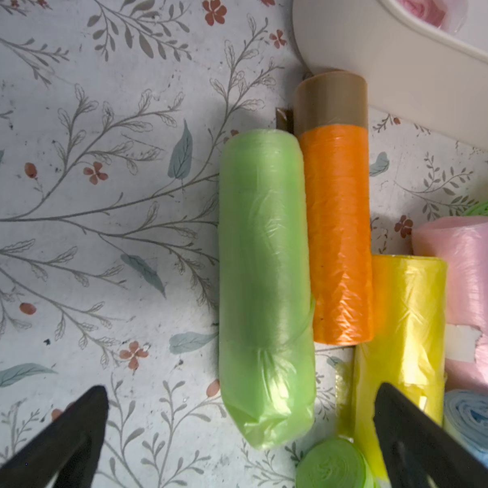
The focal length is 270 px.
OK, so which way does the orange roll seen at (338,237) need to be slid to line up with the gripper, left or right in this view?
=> Left
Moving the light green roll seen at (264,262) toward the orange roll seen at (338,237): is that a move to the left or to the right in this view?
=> Right
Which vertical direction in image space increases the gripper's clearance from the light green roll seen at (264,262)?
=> Down
